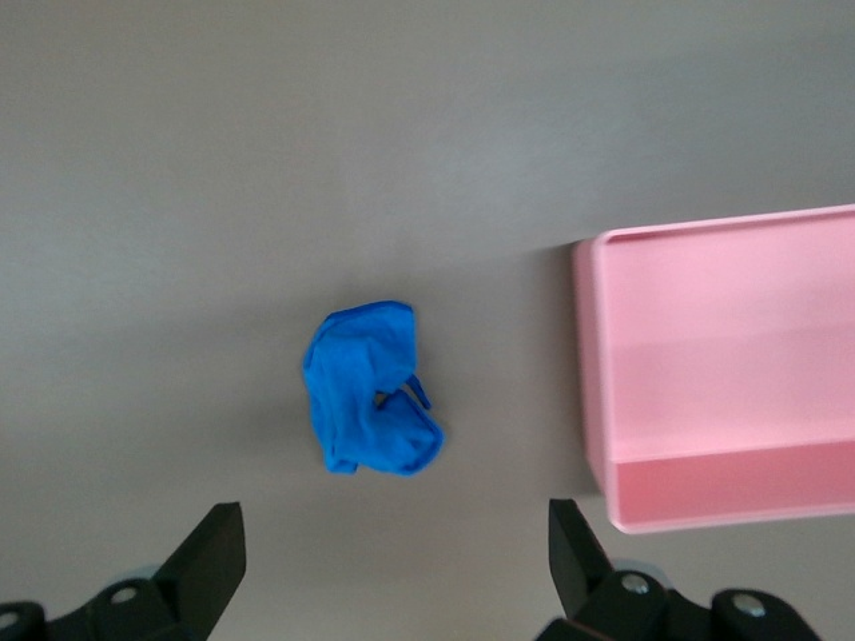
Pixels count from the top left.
- In this picture, the cloth at pixel (369, 423) is left of the gripper or right? Answer in a sentence.
- Relative to my fingers, the cloth at pixel (369, 423) is on my left.
- Measure how far the pink bin at pixel (716, 323) is from the gripper's fingertips. Use mm. Reply in plain English.
- Straight-line range from the fingertips to the pink bin at pixel (716, 323): 419 millimetres.
- How much more forward travel do the fingers need to be level with the cloth at pixel (369, 423)? Use mm. Answer in a sentence.
- Looking down the gripper's axis, the fingertips are behind the cloth at pixel (369, 423) by 281 millimetres.
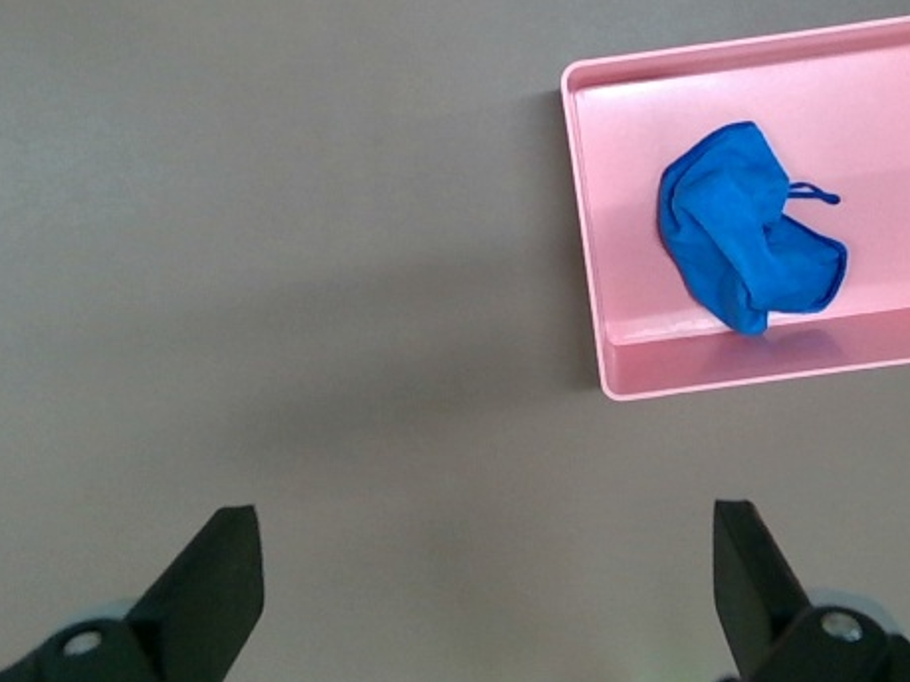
- In this picture, the cloth at pixel (746, 258) is left of the gripper or right? Answer in a sentence.
- Relative to my fingers, the cloth at pixel (746, 258) is on my right.
- How much more forward travel do the fingers need to be level with the cloth at pixel (746, 258)? Use mm. Answer in a sentence.
- Looking down the gripper's axis, the fingertips are behind the cloth at pixel (746, 258) by 403 millimetres.
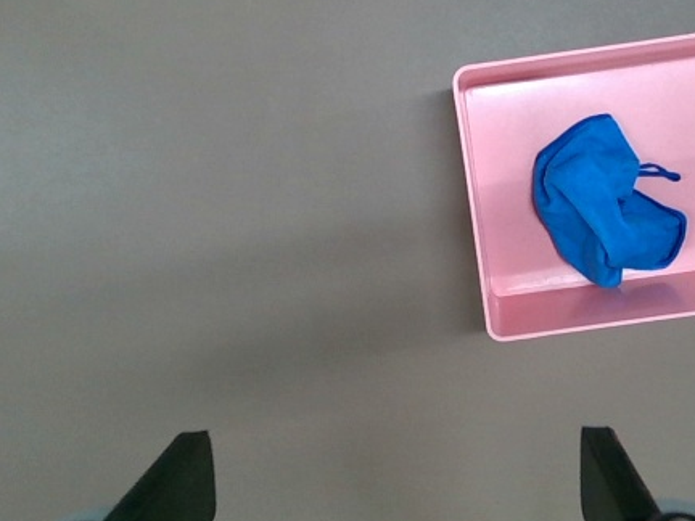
- In this picture, the cloth at pixel (607, 227) is left of the gripper or right? Answer in a sentence.
- Relative to my fingers, the cloth at pixel (607, 227) is on my right.
- How much more forward travel do the fingers need to be level with the cloth at pixel (607, 227)? Use mm. Answer in a sentence.
- Looking down the gripper's axis, the fingertips are behind the cloth at pixel (607, 227) by 401 millimetres.
